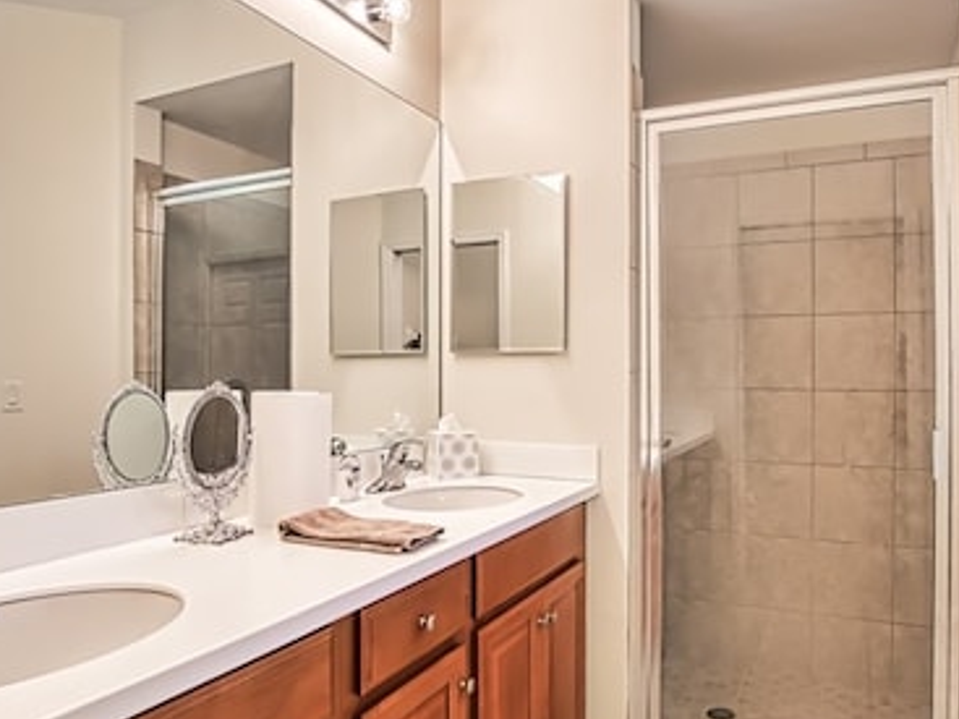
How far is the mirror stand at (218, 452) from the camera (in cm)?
138.0
